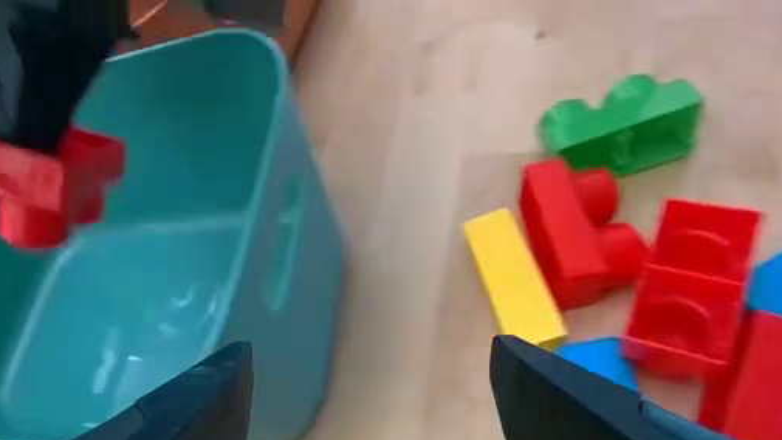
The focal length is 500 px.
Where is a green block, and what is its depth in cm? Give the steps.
Position in the image: (627, 137)
Edge pixels: (611, 88), (639, 170)
Size in pixels = sqrt((639 - 611)**2 + (170 - 88)**2) = 87 px
Real size ~ 4.2 cm
Depth = focal length * real size / size in pixels = 500 * 4.2 / 87 = 24.1 cm
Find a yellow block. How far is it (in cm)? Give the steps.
Position in the image: (527, 315)
Edge pixels: (488, 292), (539, 272)
Size in pixels = sqrt((539 - 488)**2 + (292 - 272)**2) = 55 px
Real size ~ 2.4 cm
Depth = focal length * real size / size in pixels = 500 * 2.4 / 55 = 21.8 cm
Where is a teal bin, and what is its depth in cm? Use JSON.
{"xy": [22, 341], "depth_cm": 35.4}
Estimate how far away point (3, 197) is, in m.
0.175
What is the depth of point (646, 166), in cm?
24.2
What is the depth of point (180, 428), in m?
0.068
